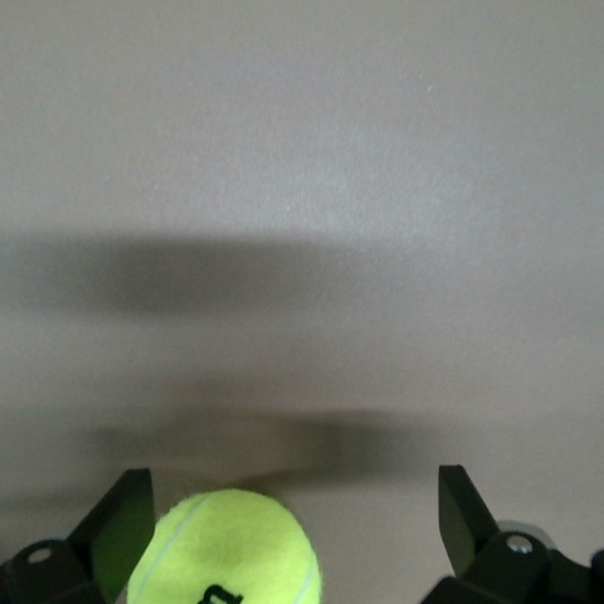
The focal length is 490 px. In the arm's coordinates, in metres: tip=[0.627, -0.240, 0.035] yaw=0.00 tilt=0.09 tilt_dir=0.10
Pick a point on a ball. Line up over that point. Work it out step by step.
Ball: pixel (225, 559)
Going straight down, the gripper lands at: (293, 439)
Error right in the picture: about -0.022 m
Error up in the picture: about -0.018 m
Picture right, in the arm's axes = (cos(yaw), sin(yaw)) = (cos(0.00), sin(0.00)) = (1.000, 0.000)
Picture up, in the arm's axes = (-sin(yaw), cos(yaw)) = (0.000, 1.000)
Move = error right * picture right + error up * picture up = -0.022 * (1.000, 0.000) + (-0.018) * (0.000, 1.000) = (-0.022, -0.018) m
Goal = tip + move = (0.627, -0.240) + (-0.022, -0.018) = (0.605, -0.258) m
Distance to move = sqrt((-0.022)^2 + (-0.018)^2) = 0.028 m
Lined up already (within 0.02 m)? 0.028 >= 0.02, so no
